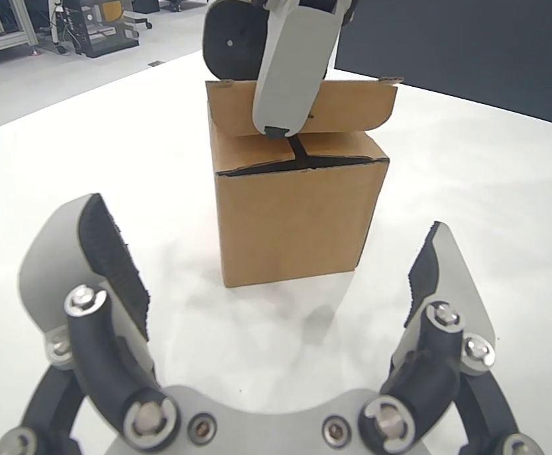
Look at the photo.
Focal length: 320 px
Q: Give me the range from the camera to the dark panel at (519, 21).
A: 71.2 centimetres
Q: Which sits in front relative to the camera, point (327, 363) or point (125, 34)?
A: point (327, 363)
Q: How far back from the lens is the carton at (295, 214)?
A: 15.7 centimetres
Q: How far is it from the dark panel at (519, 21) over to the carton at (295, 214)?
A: 94.3 centimetres
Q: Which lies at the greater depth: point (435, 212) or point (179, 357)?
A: point (435, 212)
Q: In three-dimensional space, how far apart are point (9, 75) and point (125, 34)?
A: 102.4 centimetres
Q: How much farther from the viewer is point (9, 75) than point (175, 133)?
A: 184.1 centimetres
